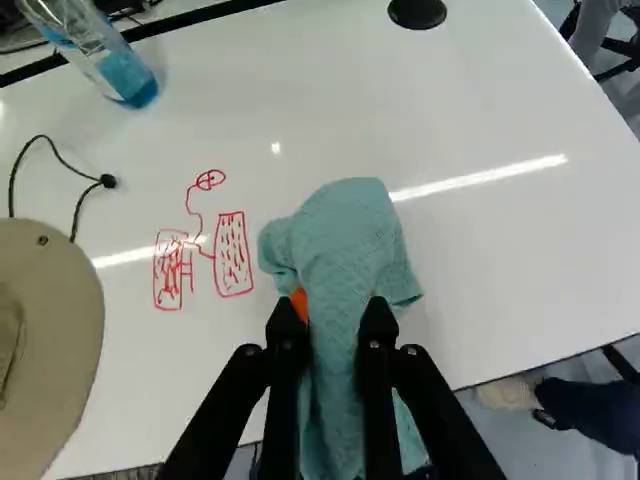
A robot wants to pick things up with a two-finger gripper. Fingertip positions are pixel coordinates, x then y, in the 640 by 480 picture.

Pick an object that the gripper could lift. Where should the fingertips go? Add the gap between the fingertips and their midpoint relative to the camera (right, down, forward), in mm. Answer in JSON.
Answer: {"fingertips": [[109, 196], [110, 171]], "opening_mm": 38, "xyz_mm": [-283, -82, 307]}

